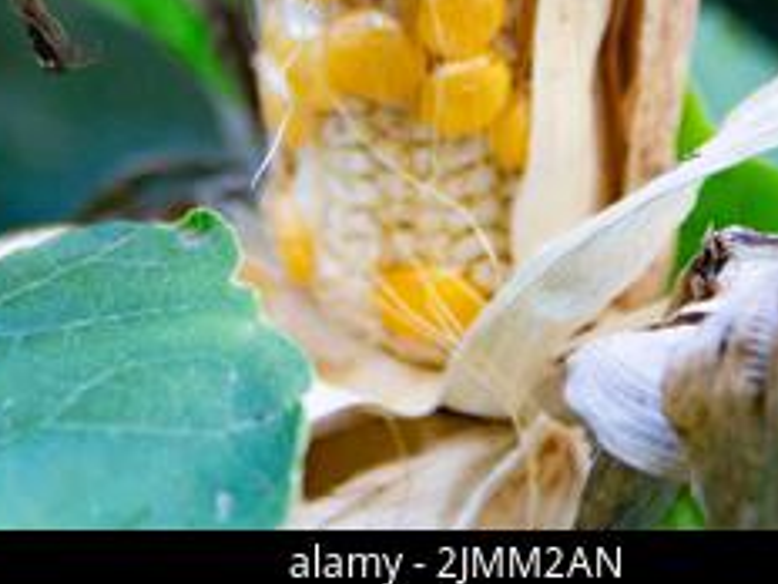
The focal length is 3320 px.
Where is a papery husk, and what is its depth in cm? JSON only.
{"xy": [454, 481], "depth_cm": 42.4}
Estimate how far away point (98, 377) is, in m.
0.380
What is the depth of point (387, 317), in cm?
43.5
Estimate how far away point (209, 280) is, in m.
0.390
